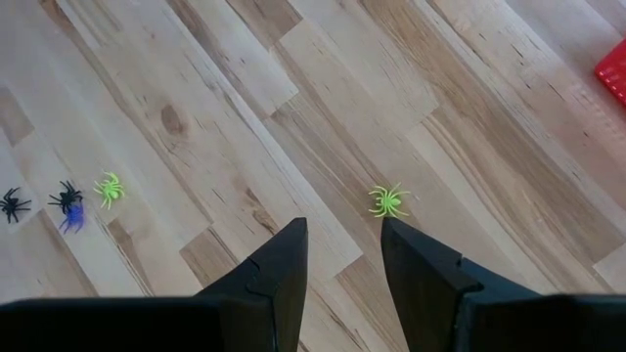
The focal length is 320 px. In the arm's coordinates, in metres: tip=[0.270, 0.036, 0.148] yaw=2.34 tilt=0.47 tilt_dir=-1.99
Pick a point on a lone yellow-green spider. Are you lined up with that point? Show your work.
Lone yellow-green spider: at (389, 199)
Where the gripper would land: (365, 212)
Error right in the image ≈ 0.020 m
Error up in the image ≈ 0.011 m
Image right, in the arm's axes = (cos(yaw), sin(yaw)) = (cos(2.34), sin(2.34)) = (-0.696, 0.718)
Image up, in the arm's axes = (-sin(yaw), cos(yaw)) = (-0.718, -0.696)
Move = error right × image right + error up × image up = 0.020 × (-0.696, 0.718) + 0.011 × (-0.718, -0.696) = (-0.022, 0.007) m
New position = tip + move = (0.270, 0.036) + (-0.022, 0.007) = (0.248, 0.043) m
Length of the move = √((-0.022)² + 0.007²) = 0.023 m
Lined up (within 0.02 m)? 0.023 ≥ 0.02, so no
